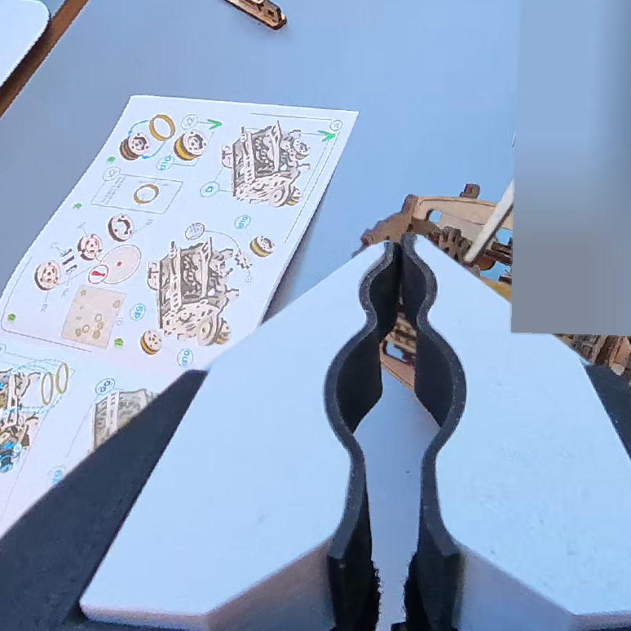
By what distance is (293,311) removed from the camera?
0.111 m

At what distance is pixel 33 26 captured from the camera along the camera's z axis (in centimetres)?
45.2

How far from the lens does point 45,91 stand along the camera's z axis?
422 millimetres

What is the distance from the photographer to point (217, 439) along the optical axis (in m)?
0.087

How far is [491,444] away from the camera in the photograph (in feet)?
0.265

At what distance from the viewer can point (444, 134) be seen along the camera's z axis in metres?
0.299

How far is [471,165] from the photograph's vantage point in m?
0.286

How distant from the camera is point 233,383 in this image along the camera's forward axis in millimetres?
96

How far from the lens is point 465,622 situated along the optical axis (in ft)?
0.238
